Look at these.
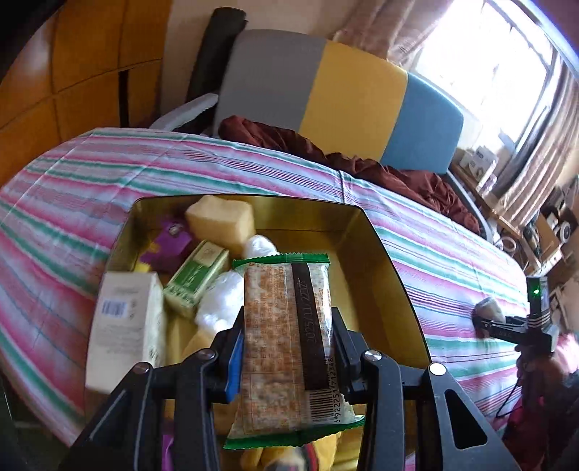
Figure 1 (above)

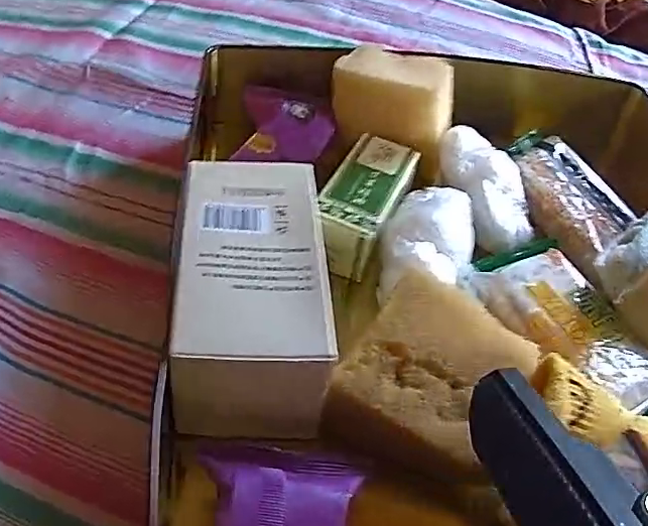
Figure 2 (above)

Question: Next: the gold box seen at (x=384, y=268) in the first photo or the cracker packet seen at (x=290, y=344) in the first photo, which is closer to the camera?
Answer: The cracker packet

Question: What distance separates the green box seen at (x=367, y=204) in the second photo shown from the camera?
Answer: 11 in

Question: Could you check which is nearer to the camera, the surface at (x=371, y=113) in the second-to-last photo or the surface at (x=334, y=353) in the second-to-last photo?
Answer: The surface at (x=334, y=353) in the second-to-last photo

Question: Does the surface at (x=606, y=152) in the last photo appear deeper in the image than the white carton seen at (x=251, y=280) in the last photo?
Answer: Yes

